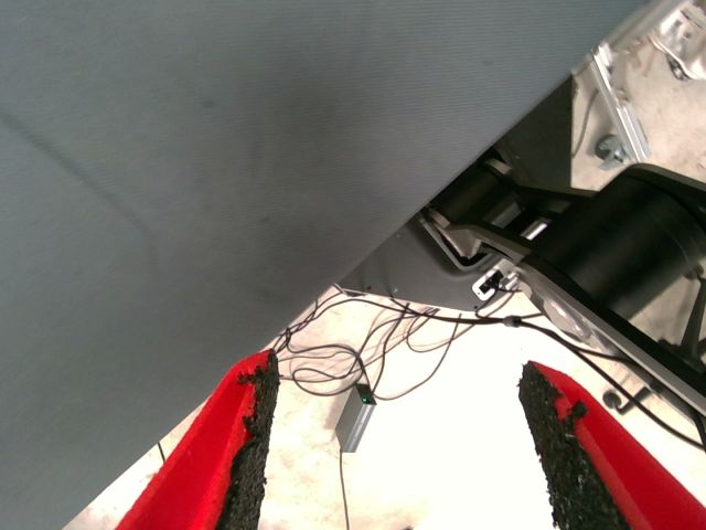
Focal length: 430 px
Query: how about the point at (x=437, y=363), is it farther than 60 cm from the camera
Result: Yep.
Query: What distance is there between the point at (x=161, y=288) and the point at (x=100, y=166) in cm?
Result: The distance is about 5.0 cm.
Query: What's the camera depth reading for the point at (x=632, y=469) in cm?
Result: It's roughly 6.5 cm from the lens.
